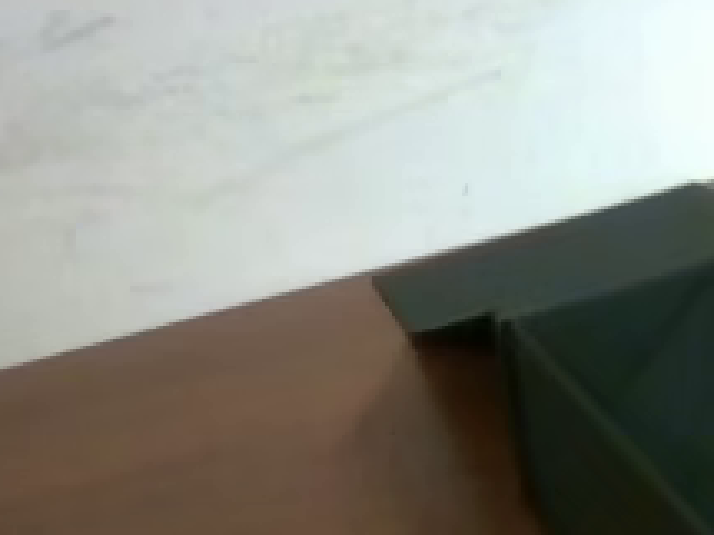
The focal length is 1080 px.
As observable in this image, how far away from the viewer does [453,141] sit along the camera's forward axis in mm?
619

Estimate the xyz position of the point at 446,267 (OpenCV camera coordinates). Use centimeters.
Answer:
(5.0, 0.1, 61.8)

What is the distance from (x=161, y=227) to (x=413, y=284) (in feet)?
0.474

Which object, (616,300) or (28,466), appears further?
(28,466)

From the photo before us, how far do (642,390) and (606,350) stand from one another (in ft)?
0.078

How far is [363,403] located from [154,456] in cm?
10.0

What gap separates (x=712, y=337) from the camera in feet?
1.285

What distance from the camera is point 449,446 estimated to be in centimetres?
45.2

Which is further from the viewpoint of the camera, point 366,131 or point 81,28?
point 366,131

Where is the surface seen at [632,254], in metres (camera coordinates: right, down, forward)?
(0.148, -0.006, 0.586)

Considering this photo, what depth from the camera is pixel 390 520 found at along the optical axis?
413 mm

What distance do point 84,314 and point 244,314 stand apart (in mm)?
92

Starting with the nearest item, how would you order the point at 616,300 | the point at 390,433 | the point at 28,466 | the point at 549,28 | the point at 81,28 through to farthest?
the point at 616,300 → the point at 390,433 → the point at 28,466 → the point at 81,28 → the point at 549,28

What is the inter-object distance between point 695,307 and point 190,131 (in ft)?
1.006

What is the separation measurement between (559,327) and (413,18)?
26.7cm

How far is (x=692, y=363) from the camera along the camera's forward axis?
0.393 m

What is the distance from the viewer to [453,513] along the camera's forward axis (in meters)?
0.409

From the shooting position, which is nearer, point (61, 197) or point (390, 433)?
point (390, 433)

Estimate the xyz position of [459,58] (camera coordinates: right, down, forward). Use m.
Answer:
(0.055, -0.111, 0.602)

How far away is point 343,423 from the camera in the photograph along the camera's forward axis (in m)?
0.488

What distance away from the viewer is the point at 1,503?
19.08 inches

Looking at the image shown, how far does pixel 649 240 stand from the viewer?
0.594 m

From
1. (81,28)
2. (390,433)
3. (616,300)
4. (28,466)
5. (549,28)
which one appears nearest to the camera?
(616,300)
